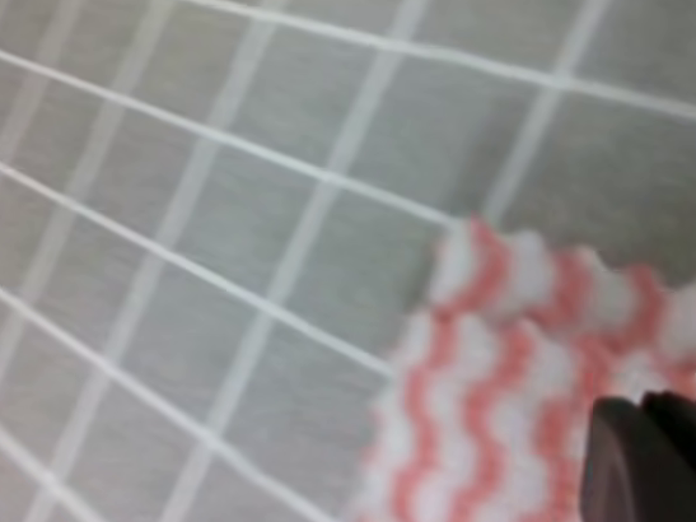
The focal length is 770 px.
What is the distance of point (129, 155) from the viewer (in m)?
0.294

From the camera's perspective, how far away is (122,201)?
287mm

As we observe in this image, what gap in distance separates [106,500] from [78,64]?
18.2 cm

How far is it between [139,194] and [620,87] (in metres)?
0.168

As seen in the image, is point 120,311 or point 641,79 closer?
point 641,79

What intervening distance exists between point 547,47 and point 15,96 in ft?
0.780

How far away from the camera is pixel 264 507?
0.730 feet

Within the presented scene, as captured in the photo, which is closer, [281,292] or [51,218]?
[281,292]

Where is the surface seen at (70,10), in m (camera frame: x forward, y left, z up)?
(0.344, 0.121, 0.109)

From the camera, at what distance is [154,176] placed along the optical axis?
283mm

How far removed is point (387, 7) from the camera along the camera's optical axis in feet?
0.835

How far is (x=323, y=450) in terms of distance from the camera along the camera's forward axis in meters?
0.218

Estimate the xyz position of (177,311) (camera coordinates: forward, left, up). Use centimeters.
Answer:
(25.8, 5.7, -1.7)

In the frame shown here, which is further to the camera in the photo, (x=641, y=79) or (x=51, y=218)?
(x=51, y=218)

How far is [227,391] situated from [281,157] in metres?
0.078

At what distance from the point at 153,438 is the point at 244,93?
4.81 inches

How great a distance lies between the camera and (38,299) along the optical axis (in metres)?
0.298

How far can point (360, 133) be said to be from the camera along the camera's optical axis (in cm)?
24.3

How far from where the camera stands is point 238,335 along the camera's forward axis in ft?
0.793

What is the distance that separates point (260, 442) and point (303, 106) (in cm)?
11.0

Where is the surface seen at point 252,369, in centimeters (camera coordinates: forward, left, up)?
(23.6, 2.9, -3.3)
